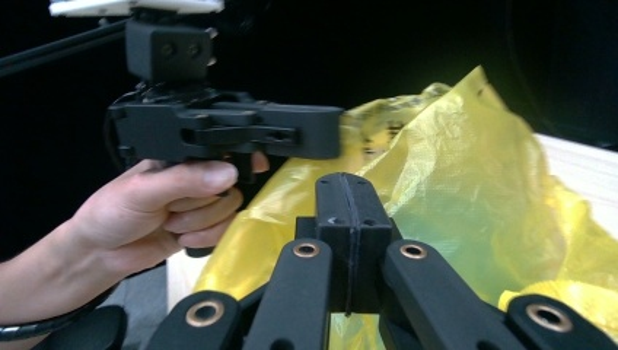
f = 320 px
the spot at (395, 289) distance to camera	69mm
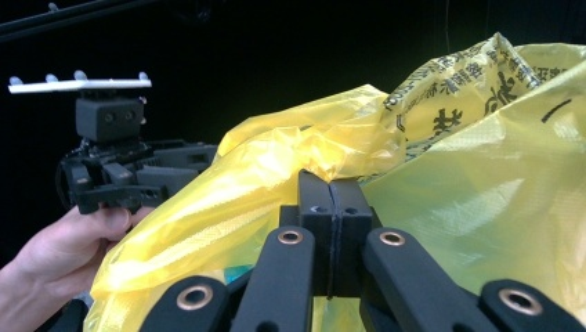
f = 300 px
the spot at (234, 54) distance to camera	1025mm
